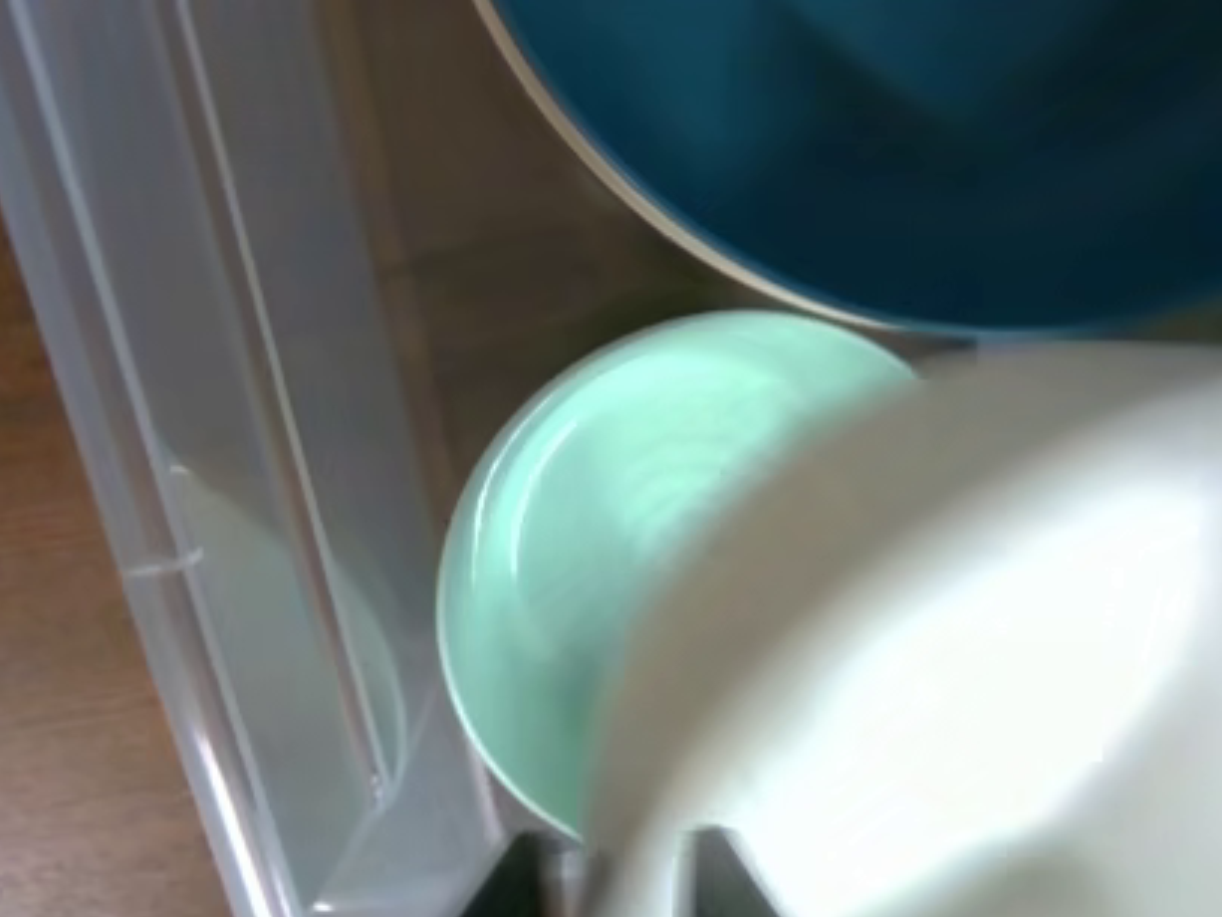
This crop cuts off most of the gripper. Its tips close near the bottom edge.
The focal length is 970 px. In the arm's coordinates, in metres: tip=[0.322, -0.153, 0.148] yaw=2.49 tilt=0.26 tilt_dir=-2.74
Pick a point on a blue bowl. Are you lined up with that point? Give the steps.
Blue bowl: at (954, 162)
Where the gripper would land: (545, 528)
Offset right in the picture ~ 0.087 m
Offset up in the picture ~ 0.087 m
Picture right, in the arm's axes = (cos(yaw), sin(yaw)) = (cos(2.49), sin(2.49)) = (-0.795, 0.606)
Picture up, in the arm's axes = (-sin(yaw), cos(yaw)) = (-0.606, -0.795)
Move = offset right * picture right + offset up * picture up = 0.087 * (-0.795, 0.606) + 0.087 * (-0.606, -0.795) = (-0.122, -0.016) m
Goal = tip + move = (0.322, -0.153) + (-0.122, -0.016) = (0.200, -0.169) m
Distance to move = sqrt((-0.122)**2 + (-0.016)**2) = 0.123 m
Lined up (within 0.02 m)? 0.123 >= 0.02, so no
